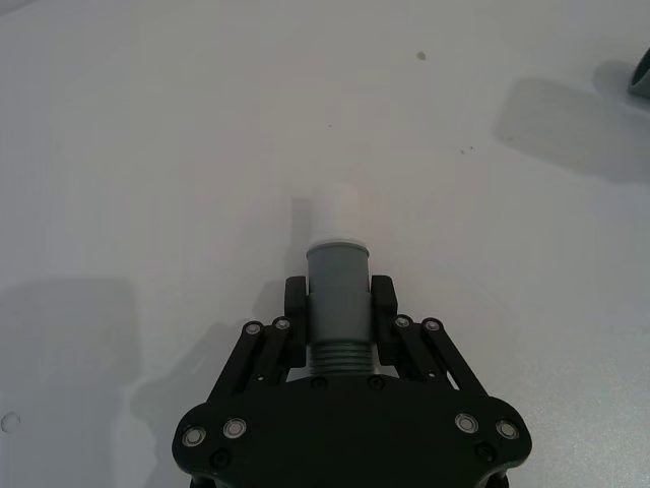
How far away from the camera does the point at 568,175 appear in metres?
0.197

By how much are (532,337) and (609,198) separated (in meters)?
0.082

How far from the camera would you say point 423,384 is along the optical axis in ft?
0.372

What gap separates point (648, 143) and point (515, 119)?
6.6 centimetres

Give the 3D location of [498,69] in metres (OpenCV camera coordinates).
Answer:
(0.099, -0.100, 0.225)

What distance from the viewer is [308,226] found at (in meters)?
0.192

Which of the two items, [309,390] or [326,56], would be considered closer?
[309,390]

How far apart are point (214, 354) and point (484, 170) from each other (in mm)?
155

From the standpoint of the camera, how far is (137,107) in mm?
221

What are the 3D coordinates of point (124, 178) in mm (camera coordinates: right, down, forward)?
(-101, -34, 202)

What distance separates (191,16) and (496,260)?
23.2 cm

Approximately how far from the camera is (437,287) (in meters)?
0.178

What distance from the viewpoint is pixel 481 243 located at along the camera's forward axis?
18.6cm

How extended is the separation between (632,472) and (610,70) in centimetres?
20.3

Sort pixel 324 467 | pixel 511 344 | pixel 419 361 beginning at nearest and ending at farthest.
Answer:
1. pixel 324 467
2. pixel 419 361
3. pixel 511 344

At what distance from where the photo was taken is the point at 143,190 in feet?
0.654

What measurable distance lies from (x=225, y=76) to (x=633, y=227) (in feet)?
0.737

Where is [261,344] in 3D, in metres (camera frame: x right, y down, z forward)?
(-0.023, 0.036, 0.146)

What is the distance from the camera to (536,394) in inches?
6.28

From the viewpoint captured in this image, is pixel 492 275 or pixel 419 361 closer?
pixel 419 361

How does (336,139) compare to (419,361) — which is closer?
(419,361)

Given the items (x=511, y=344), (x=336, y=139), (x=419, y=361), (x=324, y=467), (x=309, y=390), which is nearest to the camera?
(x=324, y=467)

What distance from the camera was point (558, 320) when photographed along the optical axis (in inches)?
6.76
